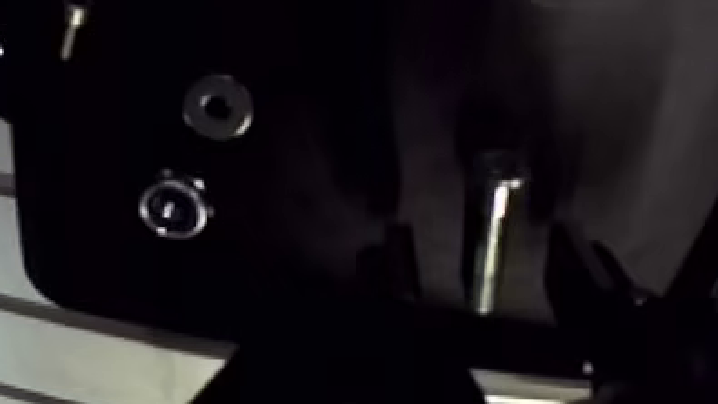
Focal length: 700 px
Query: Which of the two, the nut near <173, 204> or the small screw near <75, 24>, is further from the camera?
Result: nut
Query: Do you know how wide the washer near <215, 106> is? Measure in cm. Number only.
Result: 1.8
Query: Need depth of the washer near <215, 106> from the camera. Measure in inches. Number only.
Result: 6.6
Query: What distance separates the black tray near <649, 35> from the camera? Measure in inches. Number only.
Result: 6.2
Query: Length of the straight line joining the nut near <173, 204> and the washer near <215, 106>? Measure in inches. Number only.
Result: 1.2
